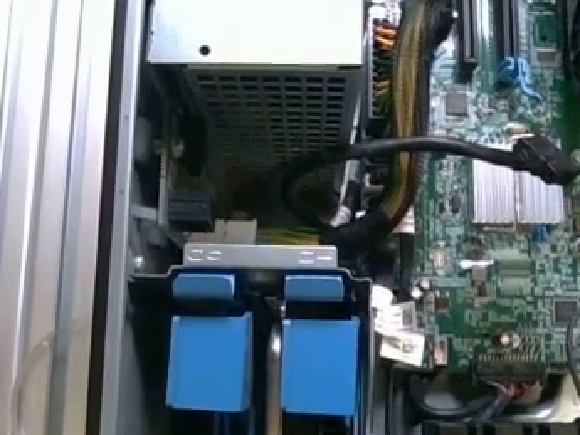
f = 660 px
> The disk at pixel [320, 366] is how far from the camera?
7.2 in
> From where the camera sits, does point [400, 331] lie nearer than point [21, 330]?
yep
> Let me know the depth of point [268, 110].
8.9 in
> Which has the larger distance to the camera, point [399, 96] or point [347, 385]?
point [399, 96]
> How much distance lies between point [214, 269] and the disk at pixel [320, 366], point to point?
1.6 in
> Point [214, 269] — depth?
7.5 in
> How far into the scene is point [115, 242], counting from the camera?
7.1 in
